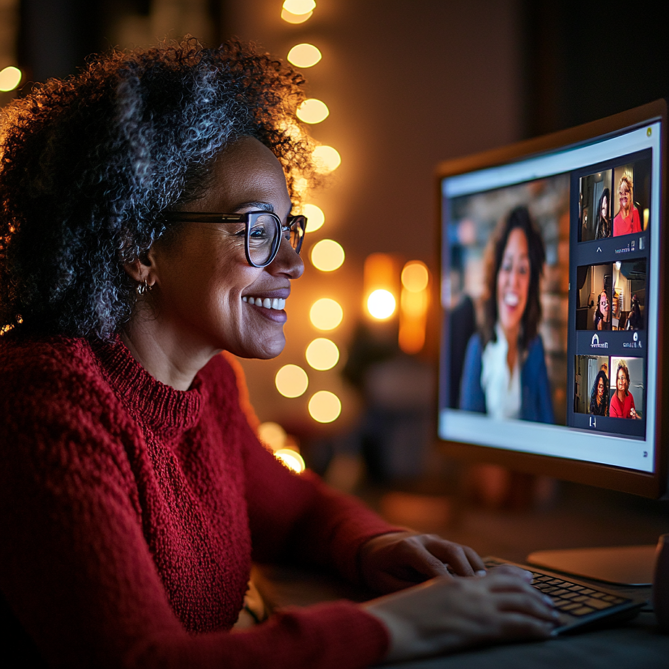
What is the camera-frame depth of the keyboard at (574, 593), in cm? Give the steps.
Edge pixels: (483, 559), (642, 606)
True size across the view ~ 18.5 cm
Size in the image = sqrt((642 - 483)**2 + (606 - 559)**2) = 166 px
Focal length ~ 600 px
Distance = focal length * true size / size in the image = 600 * 18.5 / 166 = 66.9 cm
